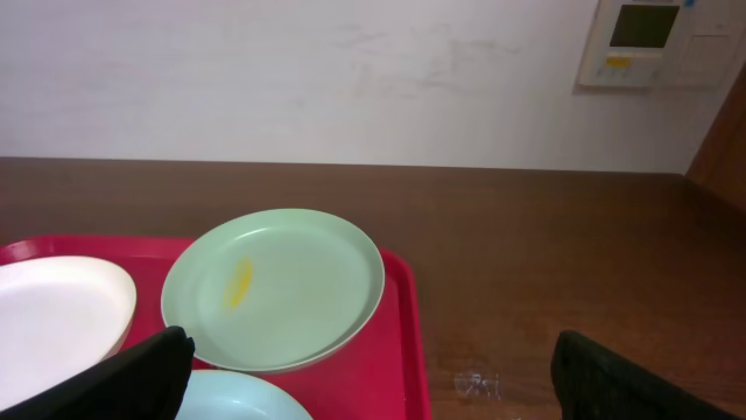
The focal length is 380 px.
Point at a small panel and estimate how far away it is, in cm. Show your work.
Pixel: (648, 42)
Edge pixels: (615, 25), (671, 27)
Apparent size = sqrt((671 - 615)^2 + (27 - 25)^2) = 56 px
Actual size: about 7.8 cm
Depth = focal length * actual size / apparent size = 380 * 7.8 / 56 = 52.9 cm
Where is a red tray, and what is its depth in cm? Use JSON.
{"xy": [402, 338], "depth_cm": 30.5}
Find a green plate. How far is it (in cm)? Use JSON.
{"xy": [275, 286], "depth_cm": 34.6}
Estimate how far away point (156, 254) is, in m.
0.387
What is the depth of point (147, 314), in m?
0.321
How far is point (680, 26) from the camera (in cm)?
52.0
